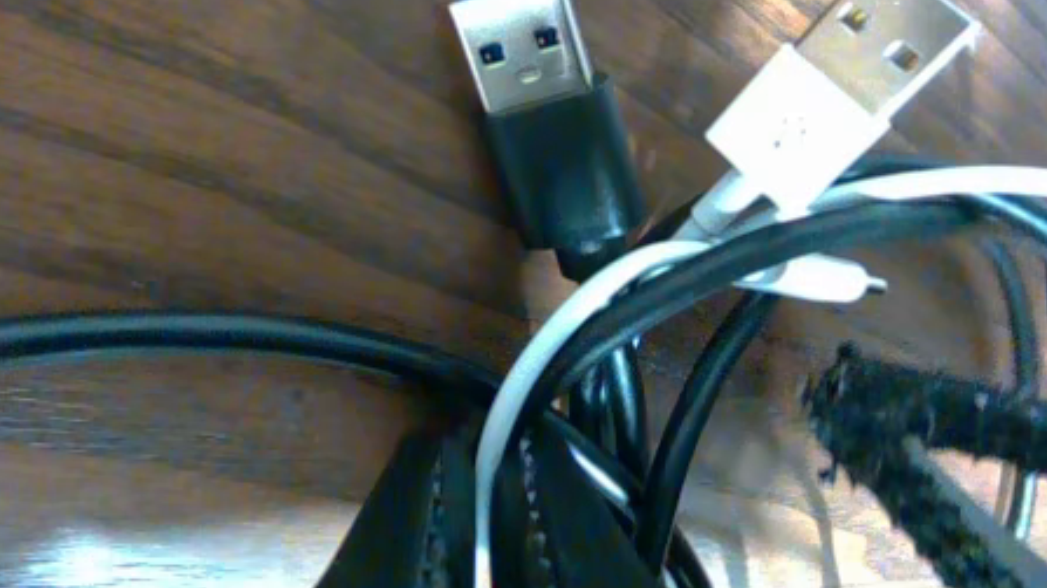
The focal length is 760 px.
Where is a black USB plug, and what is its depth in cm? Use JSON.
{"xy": [553, 125], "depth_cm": 8.4}
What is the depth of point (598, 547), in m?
0.065
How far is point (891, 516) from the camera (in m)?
0.127
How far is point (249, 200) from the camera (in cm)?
7.8
